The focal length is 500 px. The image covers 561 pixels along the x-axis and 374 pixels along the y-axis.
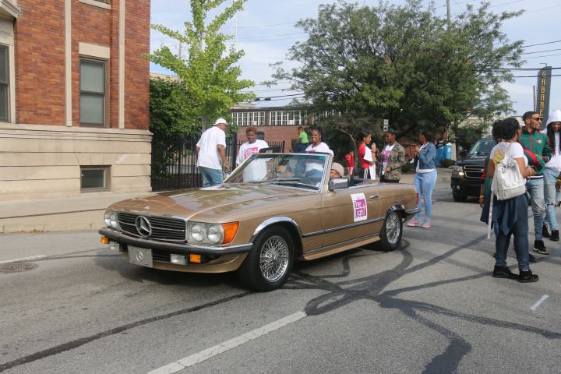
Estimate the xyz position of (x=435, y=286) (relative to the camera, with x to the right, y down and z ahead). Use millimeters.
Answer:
(1672, 1074, 5406)

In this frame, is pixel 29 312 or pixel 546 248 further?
pixel 546 248

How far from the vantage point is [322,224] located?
18.3ft

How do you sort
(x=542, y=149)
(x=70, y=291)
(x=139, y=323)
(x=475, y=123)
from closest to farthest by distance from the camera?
(x=139, y=323)
(x=70, y=291)
(x=542, y=149)
(x=475, y=123)

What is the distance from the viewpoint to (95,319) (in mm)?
4207

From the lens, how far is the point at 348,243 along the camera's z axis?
6.12m

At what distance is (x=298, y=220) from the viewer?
17.1 feet

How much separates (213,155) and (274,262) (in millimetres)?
5175

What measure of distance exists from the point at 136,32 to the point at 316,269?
11.2 metres

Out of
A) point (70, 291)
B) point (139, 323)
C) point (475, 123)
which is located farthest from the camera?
point (475, 123)

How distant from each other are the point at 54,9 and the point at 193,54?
3.63 m

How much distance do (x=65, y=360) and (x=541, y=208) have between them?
649cm

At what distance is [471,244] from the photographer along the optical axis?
7.89 meters

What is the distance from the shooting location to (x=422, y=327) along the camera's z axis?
415 centimetres

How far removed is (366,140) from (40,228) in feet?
23.4

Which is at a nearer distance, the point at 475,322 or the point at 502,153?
the point at 475,322

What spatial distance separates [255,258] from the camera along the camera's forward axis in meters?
4.77

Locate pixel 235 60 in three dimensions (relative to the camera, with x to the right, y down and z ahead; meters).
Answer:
(-1.25, -3.54, 13.98)

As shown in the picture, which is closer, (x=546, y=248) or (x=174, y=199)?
(x=174, y=199)

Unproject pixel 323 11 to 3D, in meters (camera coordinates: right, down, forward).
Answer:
(2.46, -10.01, 28.50)

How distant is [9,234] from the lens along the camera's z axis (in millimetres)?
8781

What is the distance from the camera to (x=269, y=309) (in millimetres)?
4520

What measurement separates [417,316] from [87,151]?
11301 mm
